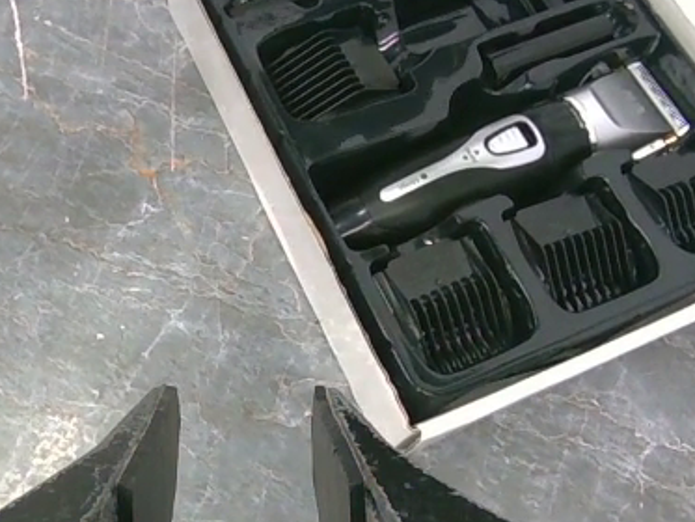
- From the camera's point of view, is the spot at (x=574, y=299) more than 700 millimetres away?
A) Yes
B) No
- B
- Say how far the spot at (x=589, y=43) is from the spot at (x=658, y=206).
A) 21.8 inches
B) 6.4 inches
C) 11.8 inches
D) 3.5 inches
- D
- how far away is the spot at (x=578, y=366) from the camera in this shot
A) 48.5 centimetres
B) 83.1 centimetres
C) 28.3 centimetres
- C
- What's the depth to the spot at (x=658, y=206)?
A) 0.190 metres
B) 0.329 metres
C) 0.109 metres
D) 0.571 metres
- B
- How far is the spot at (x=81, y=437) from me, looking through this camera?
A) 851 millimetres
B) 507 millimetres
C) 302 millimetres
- C
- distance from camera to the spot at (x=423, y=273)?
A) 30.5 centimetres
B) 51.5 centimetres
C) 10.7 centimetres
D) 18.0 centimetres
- A
